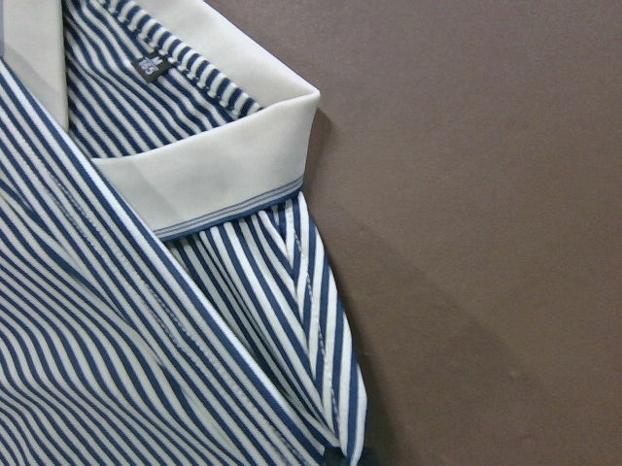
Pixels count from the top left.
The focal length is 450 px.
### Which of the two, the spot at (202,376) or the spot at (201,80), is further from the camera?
spot at (201,80)

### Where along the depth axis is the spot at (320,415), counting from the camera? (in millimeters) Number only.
167

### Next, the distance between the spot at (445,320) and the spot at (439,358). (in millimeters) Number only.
15

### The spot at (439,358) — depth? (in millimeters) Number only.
178

